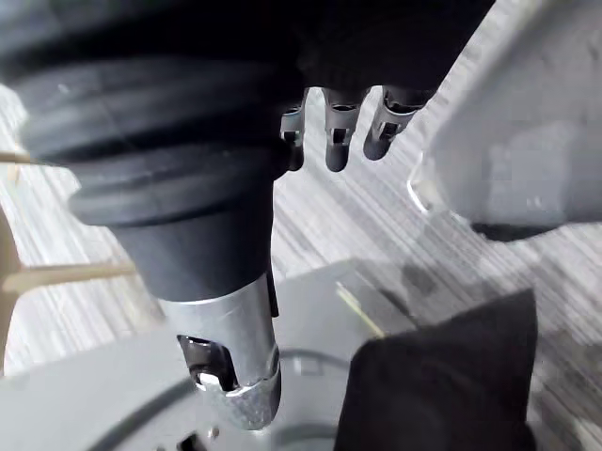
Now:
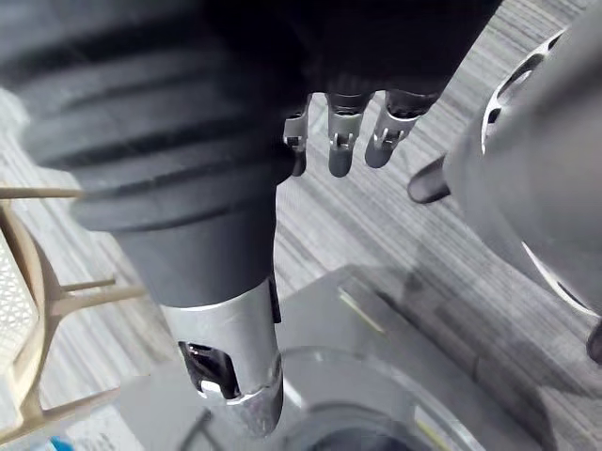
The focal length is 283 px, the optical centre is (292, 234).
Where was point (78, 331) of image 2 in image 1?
[74, 313]
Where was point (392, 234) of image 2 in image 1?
[404, 224]
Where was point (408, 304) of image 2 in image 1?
[418, 306]
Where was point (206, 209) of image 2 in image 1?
on the gripper
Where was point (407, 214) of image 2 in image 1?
[424, 201]
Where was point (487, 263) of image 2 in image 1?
[519, 263]
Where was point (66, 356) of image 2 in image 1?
[62, 338]
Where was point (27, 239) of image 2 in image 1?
out of view
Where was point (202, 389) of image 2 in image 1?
on the gripper
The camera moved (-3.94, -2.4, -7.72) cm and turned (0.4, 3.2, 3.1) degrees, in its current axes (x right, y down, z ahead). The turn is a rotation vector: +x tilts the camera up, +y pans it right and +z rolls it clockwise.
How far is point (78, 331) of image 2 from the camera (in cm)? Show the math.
Same point in image 1: (74, 313)
Lens distortion: small
Without the rotation = (74, 313) rotated by (-0.4, -3.2, -3.1) degrees = (52, 332)
Shift in x = 52 − 78 = -26 px
Pixels from centre = 52 − 292 = -240 px
Depth = (focal length × move right − pixels from centre × move ahead) / shift = (283 × (-3.94) − (-240) × (-7.72)) / (-26) = (-1115.02 − 1852.8) / (-26) = -2967.82 / (-26) = 114.1 cm
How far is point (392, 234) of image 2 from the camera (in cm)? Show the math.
Same point in image 1: (404, 224)
Lens distortion: small
Without the rotation = (404, 224) rotated by (-0.4, -3.2, -3.1) degrees = (385, 221)
Shift in y = 221 − 234 = -13 px
Pixels from centre = 221 − 234 = -13 px
Depth = (focal length × move down − pixels from centre × move ahead) / shift = (283 × (-2.4) − (-13) × (-7.72)) / (-13) = (-679.2 − 100.36) / (-13) = -779.56 / (-13) = 60.0 cm
